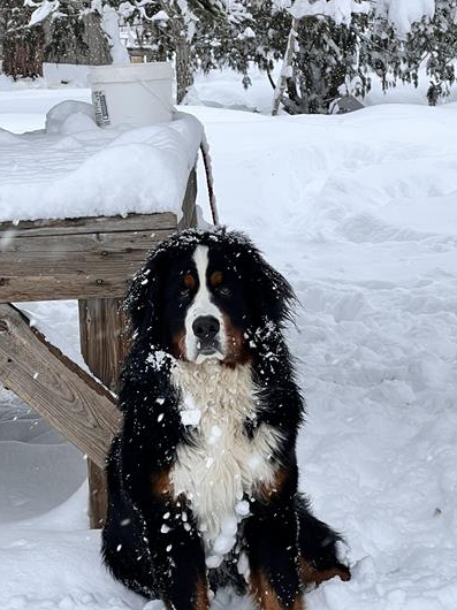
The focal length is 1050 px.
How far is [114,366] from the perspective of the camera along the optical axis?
420 centimetres

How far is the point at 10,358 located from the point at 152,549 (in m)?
1.17

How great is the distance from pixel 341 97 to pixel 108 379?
13.1 metres

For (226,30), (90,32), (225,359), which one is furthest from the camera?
(90,32)

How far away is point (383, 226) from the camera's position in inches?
380

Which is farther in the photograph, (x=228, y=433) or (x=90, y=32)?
(x=90, y=32)

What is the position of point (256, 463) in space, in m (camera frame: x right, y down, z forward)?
(0.08, 0.48, 3.22)

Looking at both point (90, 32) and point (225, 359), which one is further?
point (90, 32)

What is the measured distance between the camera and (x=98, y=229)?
391 cm

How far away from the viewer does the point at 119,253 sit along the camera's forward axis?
3.94 metres

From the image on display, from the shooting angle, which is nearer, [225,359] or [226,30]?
[225,359]

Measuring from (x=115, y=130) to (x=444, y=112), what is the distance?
979cm

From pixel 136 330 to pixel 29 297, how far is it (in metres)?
0.87

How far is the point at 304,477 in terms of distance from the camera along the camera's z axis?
14.9ft

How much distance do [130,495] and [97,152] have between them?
148 cm

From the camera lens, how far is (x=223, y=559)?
345 cm

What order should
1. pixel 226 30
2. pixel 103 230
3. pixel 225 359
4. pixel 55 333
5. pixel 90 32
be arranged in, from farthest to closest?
pixel 90 32 > pixel 226 30 > pixel 55 333 > pixel 103 230 > pixel 225 359

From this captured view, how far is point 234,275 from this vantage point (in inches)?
125

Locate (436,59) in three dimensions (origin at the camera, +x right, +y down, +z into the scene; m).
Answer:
(3.20, -3.77, 16.26)

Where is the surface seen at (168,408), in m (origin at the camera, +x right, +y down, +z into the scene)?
(-0.18, 0.31, 3.21)

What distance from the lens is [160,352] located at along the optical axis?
3.21m

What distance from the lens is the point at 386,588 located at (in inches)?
134

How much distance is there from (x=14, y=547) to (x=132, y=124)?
85.8 inches
